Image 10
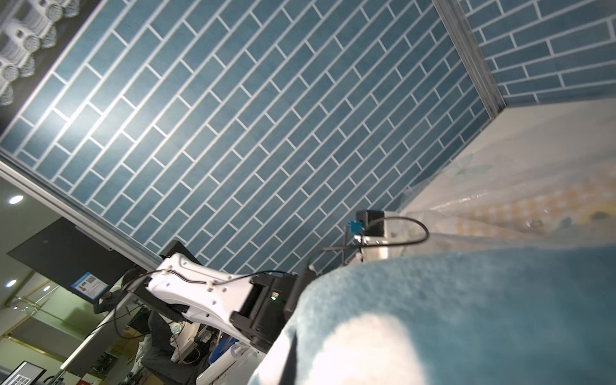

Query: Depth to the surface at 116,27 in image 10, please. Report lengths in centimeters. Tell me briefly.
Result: Maybe 46.9 cm.
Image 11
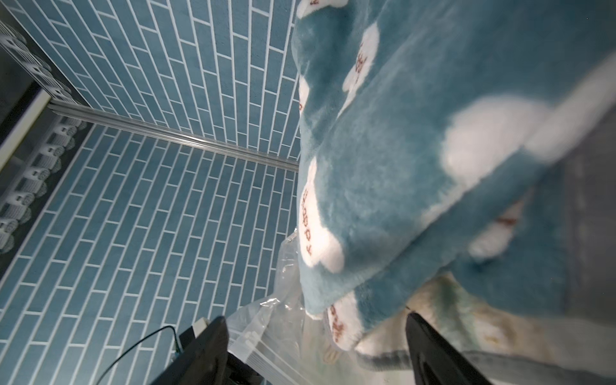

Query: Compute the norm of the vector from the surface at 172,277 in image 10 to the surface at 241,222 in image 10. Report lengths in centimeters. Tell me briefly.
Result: 33.6 cm or so.
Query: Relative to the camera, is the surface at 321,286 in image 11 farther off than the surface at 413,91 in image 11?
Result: yep
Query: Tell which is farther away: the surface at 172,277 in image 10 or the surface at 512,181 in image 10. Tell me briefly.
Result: My answer is the surface at 512,181 in image 10.
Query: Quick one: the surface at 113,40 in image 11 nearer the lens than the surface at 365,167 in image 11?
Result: nope
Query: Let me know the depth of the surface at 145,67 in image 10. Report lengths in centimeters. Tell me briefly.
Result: About 49.8 cm from the camera.
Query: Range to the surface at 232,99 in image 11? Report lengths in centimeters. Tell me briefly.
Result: The depth is 65.8 cm.
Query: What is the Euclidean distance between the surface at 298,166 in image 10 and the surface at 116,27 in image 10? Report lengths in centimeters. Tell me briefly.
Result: Best guess: 49.2 cm.
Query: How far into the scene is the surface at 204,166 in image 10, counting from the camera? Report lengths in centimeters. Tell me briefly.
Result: The camera is 58.2 cm from the surface at 204,166 in image 10.
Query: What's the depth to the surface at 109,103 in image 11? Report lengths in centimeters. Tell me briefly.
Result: The depth is 72.1 cm.
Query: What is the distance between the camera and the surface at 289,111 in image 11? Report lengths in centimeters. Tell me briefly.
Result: It's roughly 68.5 cm from the lens.
